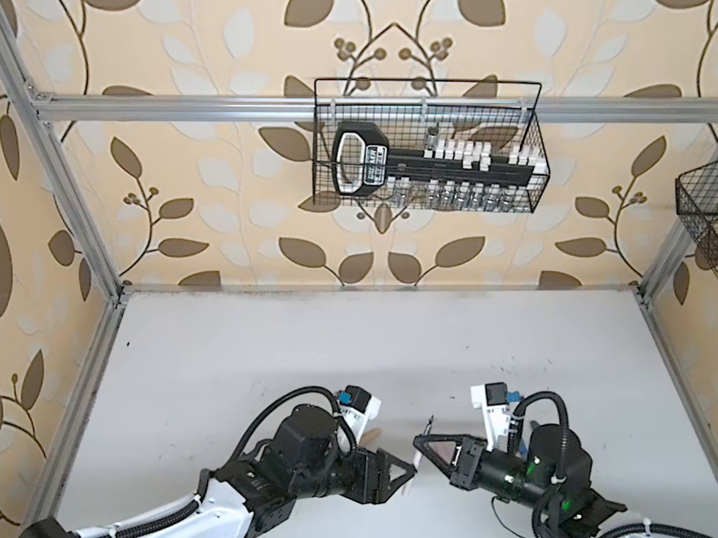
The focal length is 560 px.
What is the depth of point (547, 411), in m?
1.041
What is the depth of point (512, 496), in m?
0.712
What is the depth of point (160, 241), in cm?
117.6
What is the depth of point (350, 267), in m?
1.219
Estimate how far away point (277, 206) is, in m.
1.096
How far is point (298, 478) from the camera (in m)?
0.677
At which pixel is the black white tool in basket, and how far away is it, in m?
(363, 159), 0.846 m
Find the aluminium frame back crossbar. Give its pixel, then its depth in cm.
(38, 106), 92.3 cm
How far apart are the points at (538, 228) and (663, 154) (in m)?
0.244
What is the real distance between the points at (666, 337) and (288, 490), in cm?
94.9
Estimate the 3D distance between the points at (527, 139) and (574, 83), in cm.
10.7
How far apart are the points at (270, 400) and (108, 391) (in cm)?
45.2
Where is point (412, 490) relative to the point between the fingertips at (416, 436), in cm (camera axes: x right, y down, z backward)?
-0.7, 7.5, 0.4
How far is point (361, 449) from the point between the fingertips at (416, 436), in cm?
9.9
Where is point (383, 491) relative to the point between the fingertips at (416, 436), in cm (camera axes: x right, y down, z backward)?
-5.2, 5.9, 7.6
